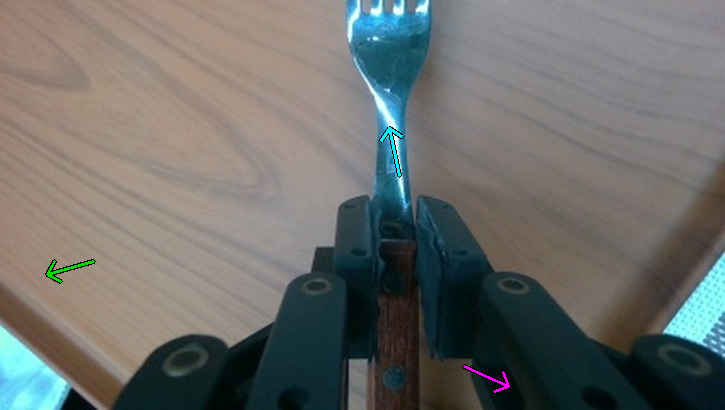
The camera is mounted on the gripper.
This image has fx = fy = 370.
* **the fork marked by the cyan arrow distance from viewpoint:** 9.5 centimeters
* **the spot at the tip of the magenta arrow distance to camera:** 6.4 centimeters
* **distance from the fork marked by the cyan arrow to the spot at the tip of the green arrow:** 18.7 centimeters
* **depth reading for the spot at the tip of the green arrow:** 17.8 centimeters
